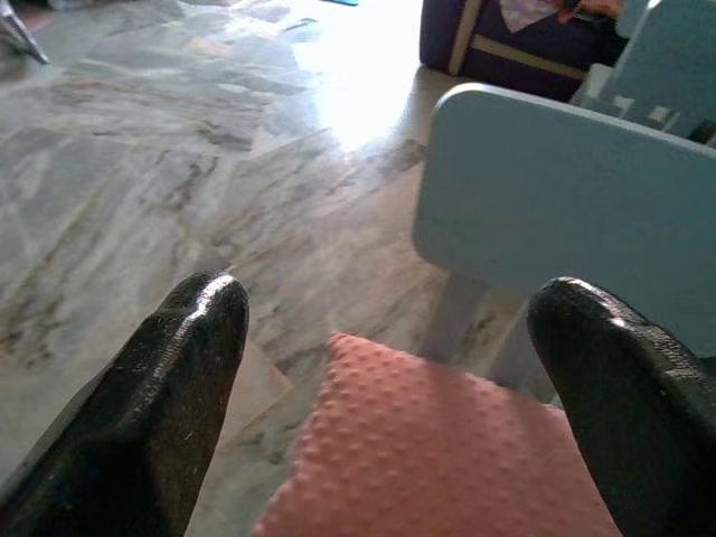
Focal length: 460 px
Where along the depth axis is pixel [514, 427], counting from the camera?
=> 18.4 in
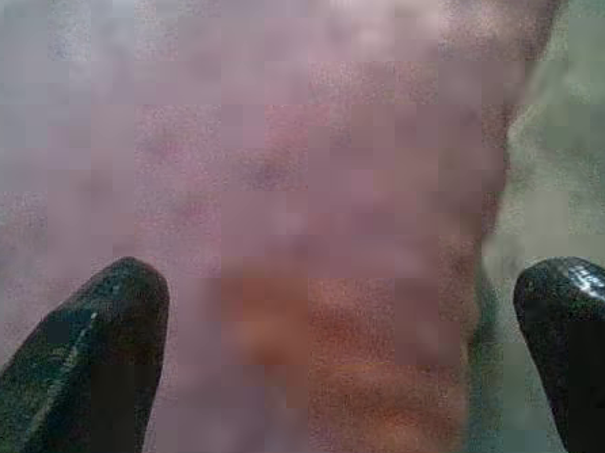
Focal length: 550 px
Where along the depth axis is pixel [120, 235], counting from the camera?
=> 5.6 in
